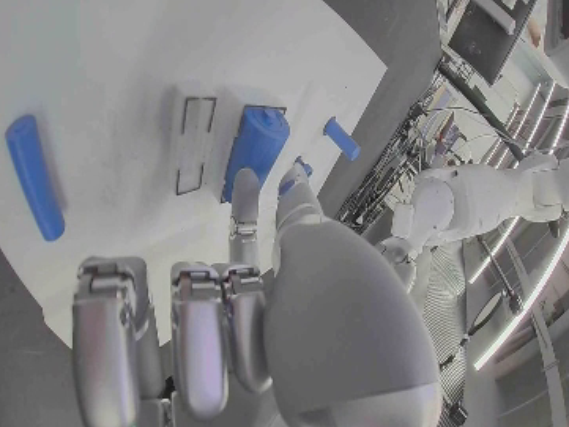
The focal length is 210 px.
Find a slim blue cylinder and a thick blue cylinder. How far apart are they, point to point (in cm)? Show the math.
Slim blue cylinder: pixel (334, 129), depth ≈ 21.3 cm
Thick blue cylinder: pixel (264, 133), depth ≈ 12.4 cm
Gap in the image plane ≈ 8.0 cm
Depth gap = 21.3 - 12.4 = 8.9 cm
Total distance = sqrt(gap in the image plane^2 + depth gap^2) = sqrt(8.0^2 + 8.9^2) = 12.0 cm
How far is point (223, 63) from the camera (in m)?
0.103
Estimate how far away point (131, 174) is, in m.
0.105
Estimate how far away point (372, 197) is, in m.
0.723
